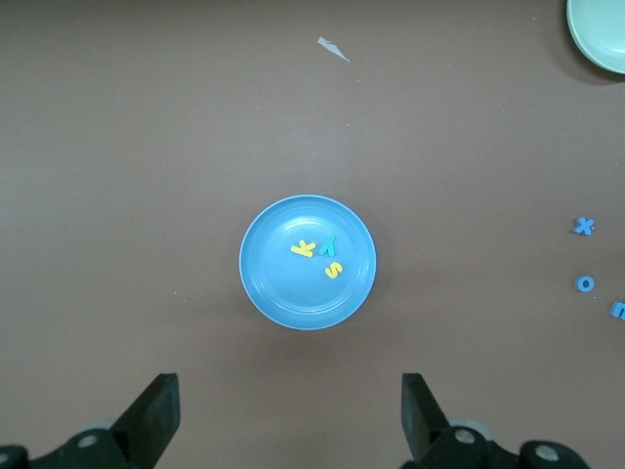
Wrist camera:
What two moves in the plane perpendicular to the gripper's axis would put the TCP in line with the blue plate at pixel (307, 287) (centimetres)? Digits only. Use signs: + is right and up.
[-0.3, -4.6]
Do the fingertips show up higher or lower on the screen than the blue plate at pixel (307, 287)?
lower
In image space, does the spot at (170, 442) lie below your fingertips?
yes
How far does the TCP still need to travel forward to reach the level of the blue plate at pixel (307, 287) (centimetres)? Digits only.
39.9
